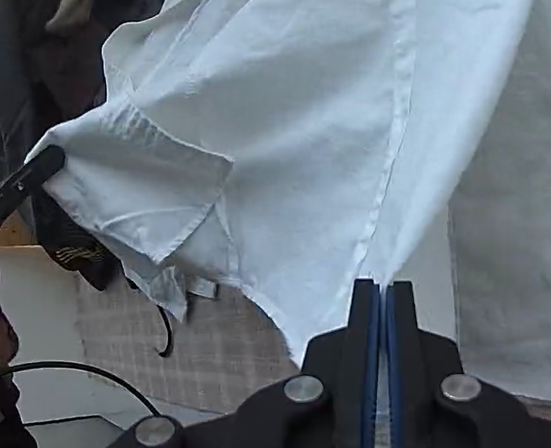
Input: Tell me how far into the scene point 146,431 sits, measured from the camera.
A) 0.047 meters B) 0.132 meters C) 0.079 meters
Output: C
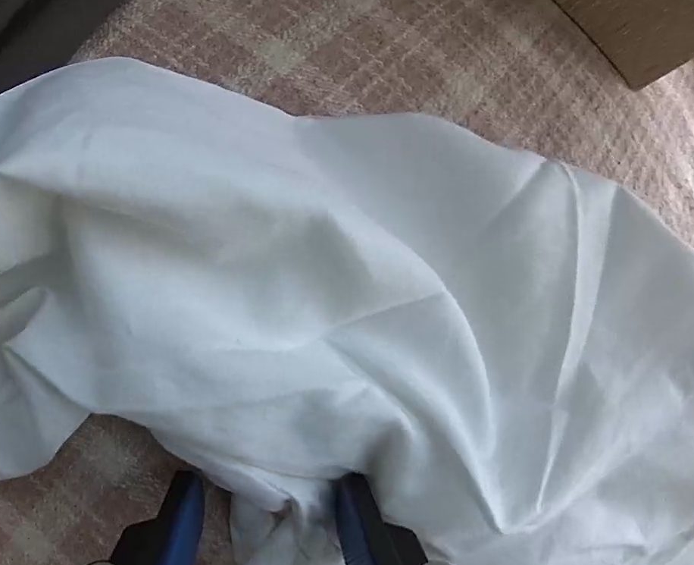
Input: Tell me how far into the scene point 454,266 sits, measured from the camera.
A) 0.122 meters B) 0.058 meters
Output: A
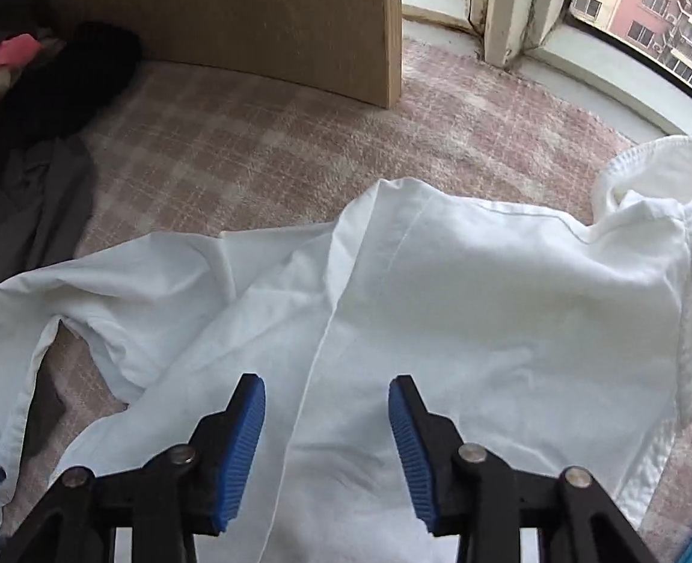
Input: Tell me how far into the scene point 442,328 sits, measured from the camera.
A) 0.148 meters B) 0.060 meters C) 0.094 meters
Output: A
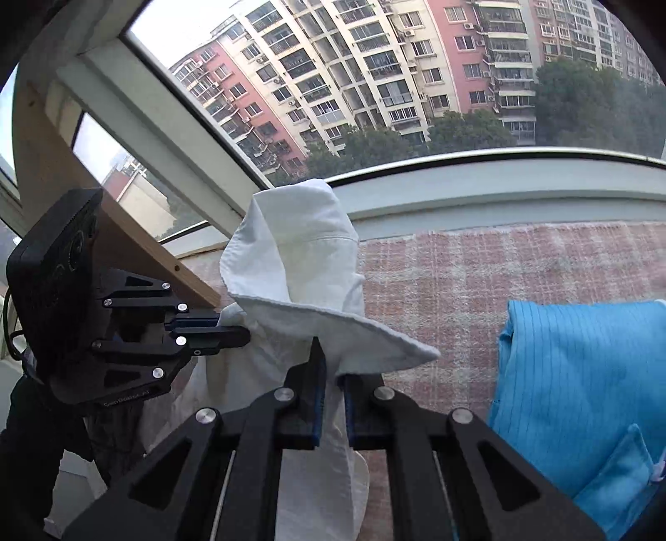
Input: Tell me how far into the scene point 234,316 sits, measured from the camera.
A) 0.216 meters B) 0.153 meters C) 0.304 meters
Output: B
